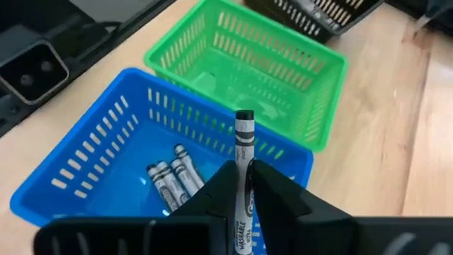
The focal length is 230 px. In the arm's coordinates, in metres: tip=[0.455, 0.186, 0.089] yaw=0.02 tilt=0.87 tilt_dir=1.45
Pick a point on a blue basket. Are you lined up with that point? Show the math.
Blue basket: at (71, 170)
Spot straight below the gripper: (247, 168)
Error right in the picture ≈ -0.103 m
Error up in the picture ≈ 0.012 m
Picture right, in the arm's axes = (cos(yaw), sin(yaw)) = (cos(0.02), sin(0.02)) = (1.000, 0.020)
Picture up, in the arm's axes = (-sin(yaw), cos(yaw)) = (-0.020, 1.000)
Move = error right * picture right + error up * picture up = -0.103 * (1.000, 0.020) + 0.012 * (-0.020, 1.000) = (-0.103, 0.010) m
Goal = tip + move = (0.455, 0.186) + (-0.103, 0.010) = (0.352, 0.196) m
Distance to move = sqrt((-0.103)^2 + 0.010^2) = 0.103 m
Lined up (within 0.02 m)? 0.103 >= 0.02, so no
